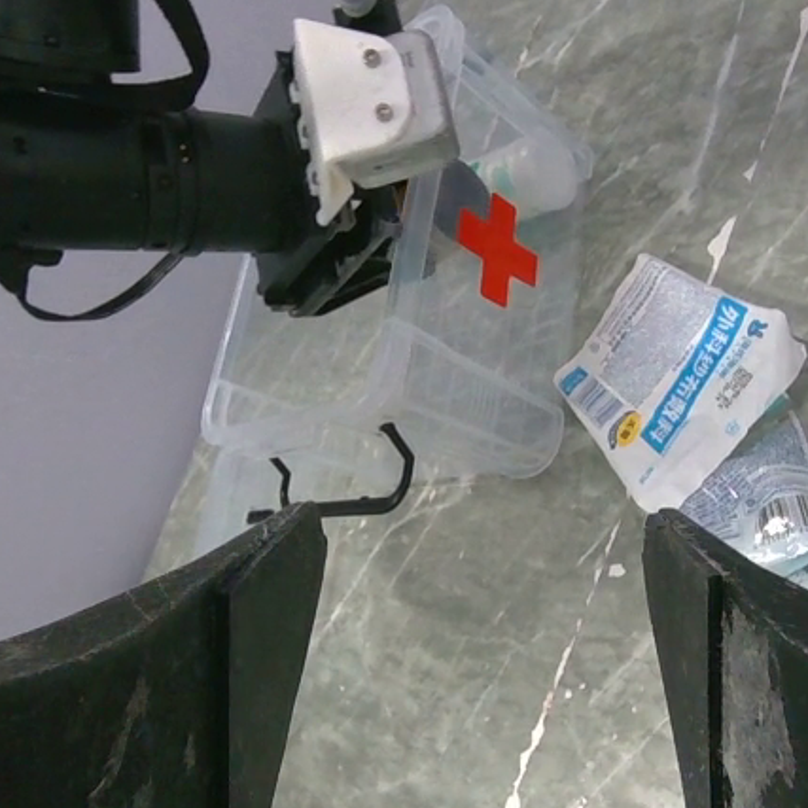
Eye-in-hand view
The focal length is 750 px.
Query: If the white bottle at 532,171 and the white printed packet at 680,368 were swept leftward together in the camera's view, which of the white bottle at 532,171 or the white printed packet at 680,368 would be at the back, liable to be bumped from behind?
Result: the white printed packet
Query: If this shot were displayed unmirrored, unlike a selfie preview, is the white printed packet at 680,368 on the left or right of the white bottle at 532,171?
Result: right
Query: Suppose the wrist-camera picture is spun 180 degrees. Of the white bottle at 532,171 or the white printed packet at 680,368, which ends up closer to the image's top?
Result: the white printed packet
